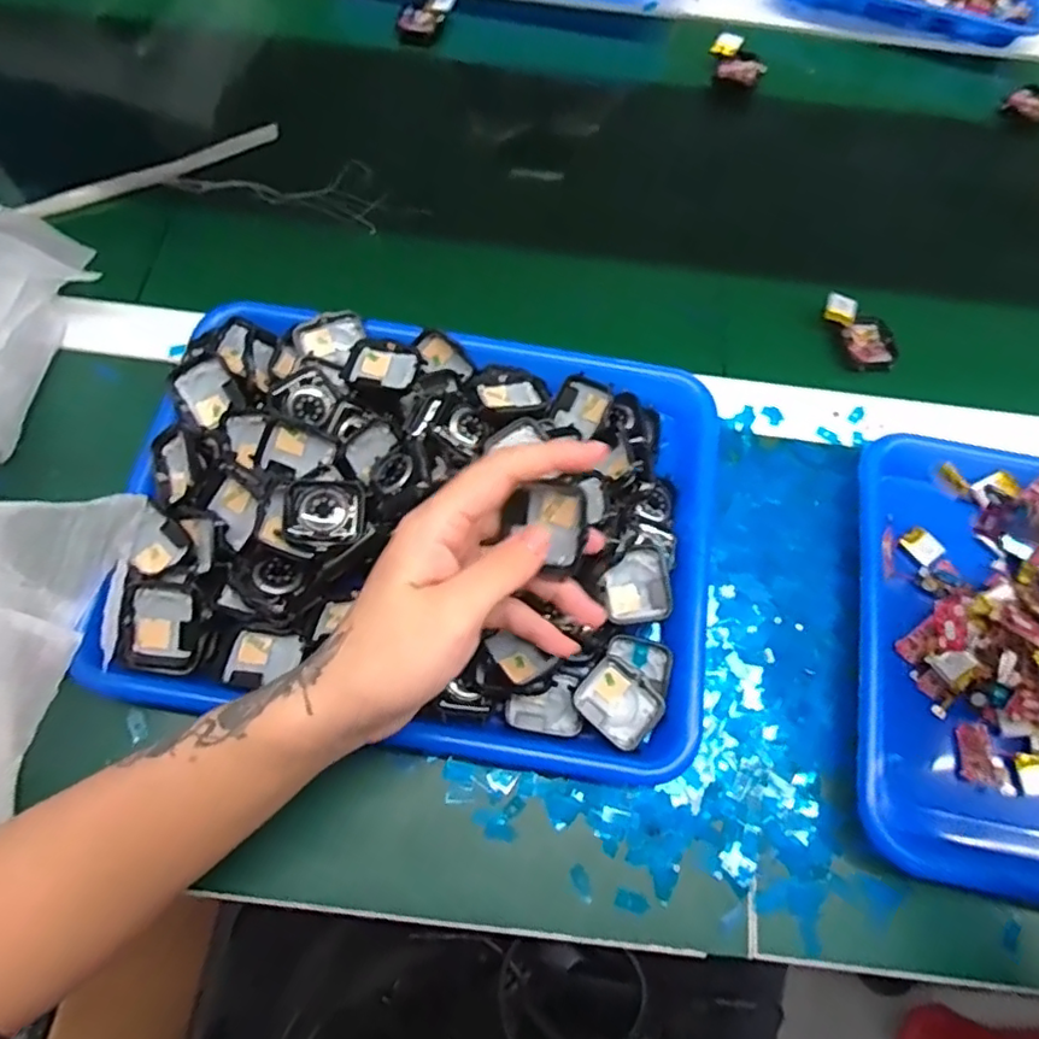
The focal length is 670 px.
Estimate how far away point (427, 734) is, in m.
0.36
